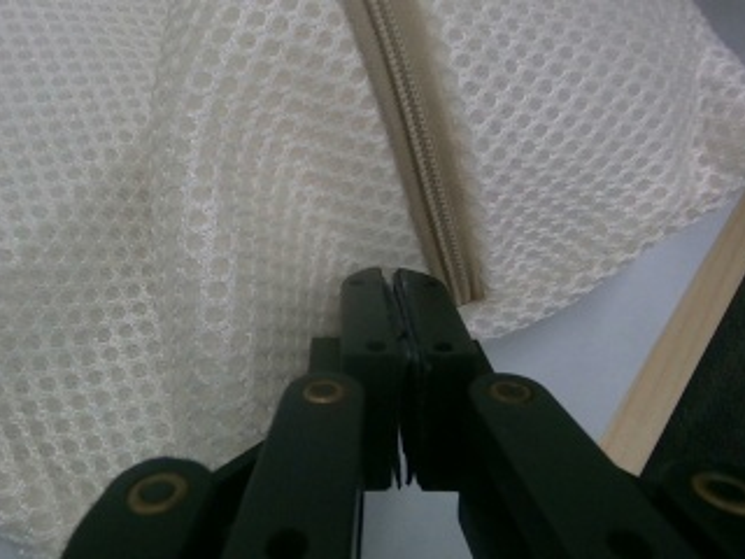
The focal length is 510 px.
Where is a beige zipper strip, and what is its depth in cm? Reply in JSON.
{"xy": [389, 31], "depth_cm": 9.2}
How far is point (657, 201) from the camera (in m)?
0.117
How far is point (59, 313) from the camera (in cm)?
11.9
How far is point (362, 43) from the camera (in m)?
0.090
